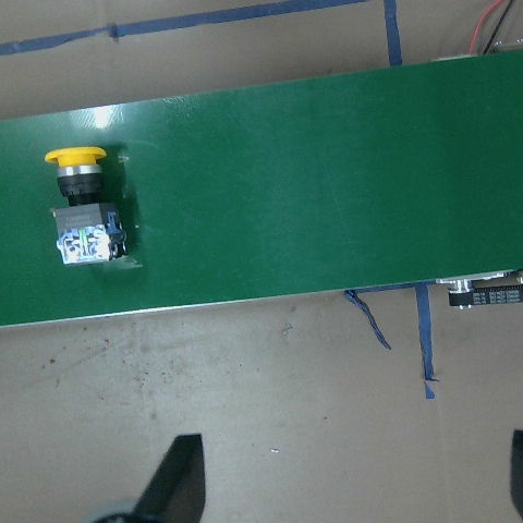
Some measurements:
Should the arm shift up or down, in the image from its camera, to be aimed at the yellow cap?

Up

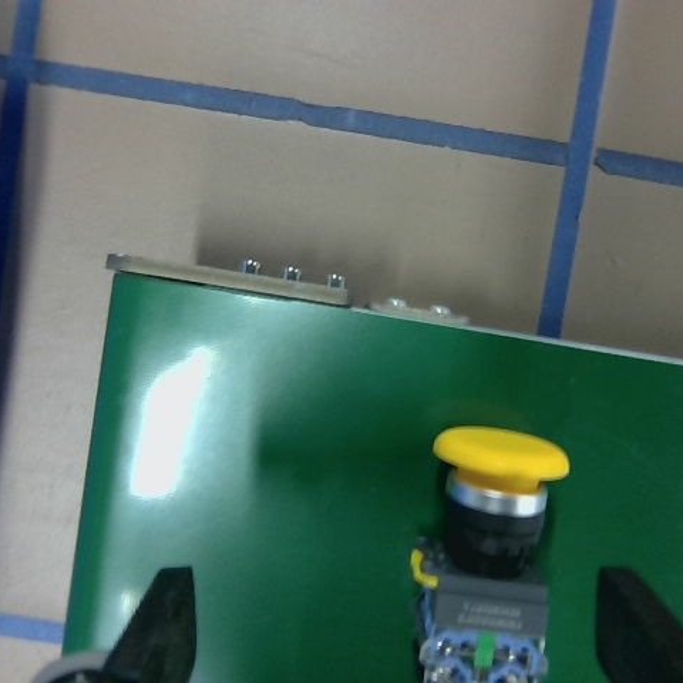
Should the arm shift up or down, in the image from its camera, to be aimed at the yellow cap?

Up

